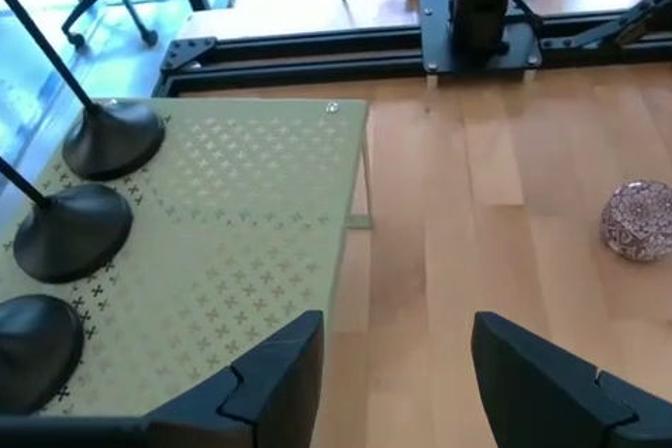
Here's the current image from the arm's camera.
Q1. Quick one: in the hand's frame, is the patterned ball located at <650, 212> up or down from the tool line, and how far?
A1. Go 3.6 centimetres down.

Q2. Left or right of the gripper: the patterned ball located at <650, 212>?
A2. That's right.

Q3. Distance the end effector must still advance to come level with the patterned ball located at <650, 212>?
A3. 24.7 centimetres ahead.

